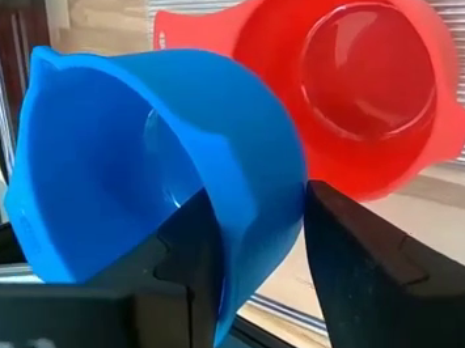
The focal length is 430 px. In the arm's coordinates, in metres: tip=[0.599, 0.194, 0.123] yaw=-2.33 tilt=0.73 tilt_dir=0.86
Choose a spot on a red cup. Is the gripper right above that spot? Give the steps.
Red cup: pixel (366, 60)
Where the gripper would land: (417, 95)
Error right in the picture: about -0.024 m
Error up in the picture: about 0.011 m
Picture right, in the arm's axes = (cos(yaw), sin(yaw)) = (cos(-2.33), sin(-2.33)) = (-0.688, -0.725)
Picture up, in the arm's axes = (-sin(yaw), cos(yaw)) = (0.725, -0.688)
Move = error right * picture right + error up * picture up = -0.024 * (-0.688, -0.725) + 0.011 * (0.725, -0.688) = (0.024, 0.010) m
Goal = tip + move = (0.599, 0.194) + (0.024, 0.010) = (0.623, 0.204) m
Length of the move = sqrt(0.024^2 + 0.010^2) = 0.026 m
Lined up (within 0.02 m)? 0.026 >= 0.02, so no
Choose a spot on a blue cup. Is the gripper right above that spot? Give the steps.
Blue cup: pixel (131, 152)
Where the gripper would land: (417, 95)
Error right in the picture: about -0.050 m
Error up in the picture: about -0.002 m
Picture right, in the arm's axes = (cos(yaw), sin(yaw)) = (cos(-2.33), sin(-2.33)) = (-0.688, -0.725)
Picture up, in the arm's axes = (-sin(yaw), cos(yaw)) = (0.725, -0.688)
Move = error right * picture right + error up * picture up = -0.050 * (-0.688, -0.725) + (-0.002) * (0.725, -0.688) = (0.033, 0.038) m
Goal = tip + move = (0.599, 0.194) + (0.033, 0.038) = (0.632, 0.232) m
Length of the move = sqrt(0.033^2 + 0.038^2) = 0.050 m
Lined up (within 0.02 m)? 0.050 >= 0.02, so no
